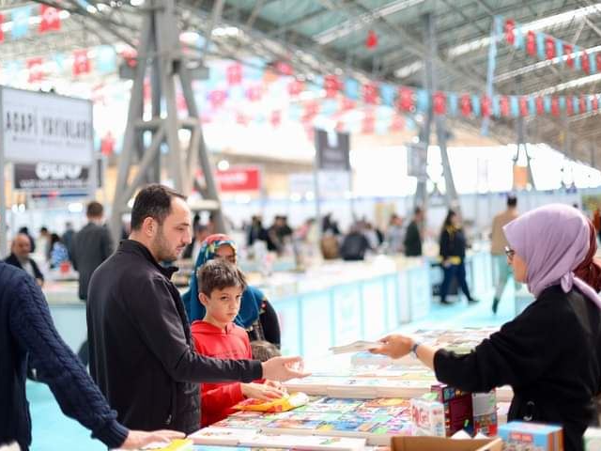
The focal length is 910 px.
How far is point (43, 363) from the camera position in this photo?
2.42 metres

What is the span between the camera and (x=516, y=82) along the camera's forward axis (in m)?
7.32

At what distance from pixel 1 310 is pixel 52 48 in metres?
8.19

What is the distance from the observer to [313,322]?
8838mm

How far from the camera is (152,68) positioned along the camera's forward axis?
9.80 m

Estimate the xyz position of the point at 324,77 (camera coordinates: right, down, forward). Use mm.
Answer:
(451, -2787, 17132)

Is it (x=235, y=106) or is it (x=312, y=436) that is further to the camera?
(x=235, y=106)

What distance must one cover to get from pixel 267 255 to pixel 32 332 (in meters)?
7.20

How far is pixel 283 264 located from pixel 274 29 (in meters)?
4.41

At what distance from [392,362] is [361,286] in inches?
256

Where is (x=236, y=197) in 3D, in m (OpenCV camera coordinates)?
(-2.23, -0.96, 31.46)

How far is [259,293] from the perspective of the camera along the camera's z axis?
4455 millimetres

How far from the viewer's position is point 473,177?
15.5m

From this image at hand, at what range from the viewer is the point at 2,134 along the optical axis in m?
6.59

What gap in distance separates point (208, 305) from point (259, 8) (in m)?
11.6

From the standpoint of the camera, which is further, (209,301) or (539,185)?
(539,185)

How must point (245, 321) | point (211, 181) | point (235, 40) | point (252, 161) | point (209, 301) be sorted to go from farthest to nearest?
point (252, 161) > point (235, 40) > point (211, 181) > point (245, 321) > point (209, 301)

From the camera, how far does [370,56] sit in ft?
56.9

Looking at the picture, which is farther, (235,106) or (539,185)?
(235,106)

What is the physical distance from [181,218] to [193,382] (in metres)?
0.53

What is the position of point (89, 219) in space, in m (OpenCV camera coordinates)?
(-1.93, -0.06, 8.30)

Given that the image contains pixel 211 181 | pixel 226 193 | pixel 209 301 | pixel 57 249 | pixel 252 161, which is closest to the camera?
pixel 209 301

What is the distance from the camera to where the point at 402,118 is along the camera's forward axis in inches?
1210
